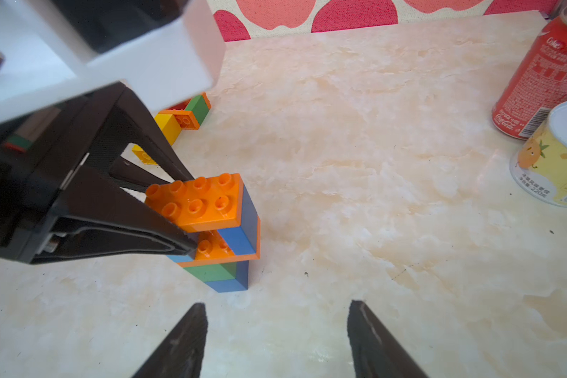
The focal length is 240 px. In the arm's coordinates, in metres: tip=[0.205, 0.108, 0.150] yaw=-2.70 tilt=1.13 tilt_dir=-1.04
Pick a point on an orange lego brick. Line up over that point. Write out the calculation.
Orange lego brick: at (198, 203)
Spot straight below the gripper: (307, 351)
Error right in the picture ≈ -0.049 m
Error up in the picture ≈ 0.058 m
Picture right, in the arm's axes = (cos(yaw), sin(yaw)) = (cos(-2.70), sin(-2.70)) = (-0.904, -0.427)
Picture up, in the arm's axes = (-sin(yaw), cos(yaw)) = (0.427, -0.904)
Move = error right × picture right + error up × picture up = -0.049 × (-0.904, -0.427) + 0.058 × (0.427, -0.904) = (0.069, -0.032) m
Target = tip + move = (0.205, 0.108) + (0.069, -0.032) = (0.274, 0.076) m
Distance to move = √(0.069² + (-0.032)²) = 0.076 m
Already lined up (within 0.02 m)? 0.076 ≥ 0.02, so no
